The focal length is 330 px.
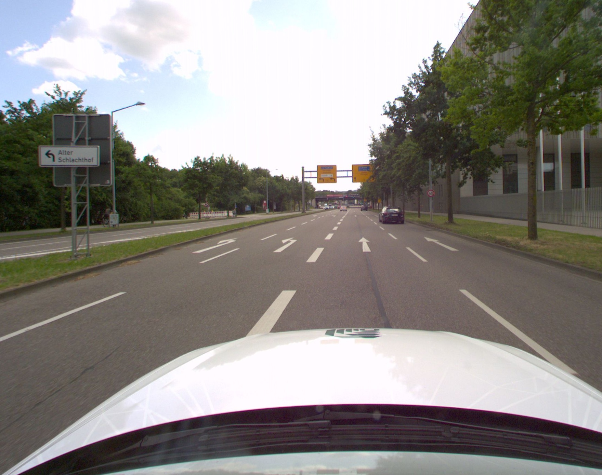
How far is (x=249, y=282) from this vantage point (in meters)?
6.83

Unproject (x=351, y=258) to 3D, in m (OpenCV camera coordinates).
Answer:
(1.47, 0.57, 9.33)

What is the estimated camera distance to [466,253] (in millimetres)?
9658

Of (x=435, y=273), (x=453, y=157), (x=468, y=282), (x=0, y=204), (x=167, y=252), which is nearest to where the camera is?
(x=468, y=282)

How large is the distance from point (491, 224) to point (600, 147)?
23.7 meters

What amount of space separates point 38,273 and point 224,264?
357 centimetres

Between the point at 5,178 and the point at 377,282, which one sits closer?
the point at 377,282

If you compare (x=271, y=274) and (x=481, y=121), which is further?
(x=481, y=121)

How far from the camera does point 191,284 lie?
22.3 ft

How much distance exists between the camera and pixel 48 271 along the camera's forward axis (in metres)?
7.66

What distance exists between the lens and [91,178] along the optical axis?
36696 millimetres

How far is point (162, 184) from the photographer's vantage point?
36.4m

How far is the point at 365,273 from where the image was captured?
722cm

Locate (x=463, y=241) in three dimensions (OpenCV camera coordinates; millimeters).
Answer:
(6605, 198, 12636)

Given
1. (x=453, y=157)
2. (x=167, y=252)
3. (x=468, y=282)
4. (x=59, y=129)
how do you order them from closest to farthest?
(x=468, y=282) < (x=167, y=252) < (x=453, y=157) < (x=59, y=129)

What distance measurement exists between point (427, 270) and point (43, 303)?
22.8 ft

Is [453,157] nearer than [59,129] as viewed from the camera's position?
Yes

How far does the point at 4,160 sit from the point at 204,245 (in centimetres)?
1715

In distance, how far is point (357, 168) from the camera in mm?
53099

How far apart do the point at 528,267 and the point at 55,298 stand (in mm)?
9391

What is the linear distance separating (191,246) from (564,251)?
40.8 ft

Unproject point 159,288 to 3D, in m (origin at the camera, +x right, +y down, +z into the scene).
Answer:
(-2.51, 0.89, 6.65)

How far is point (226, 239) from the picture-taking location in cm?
1570
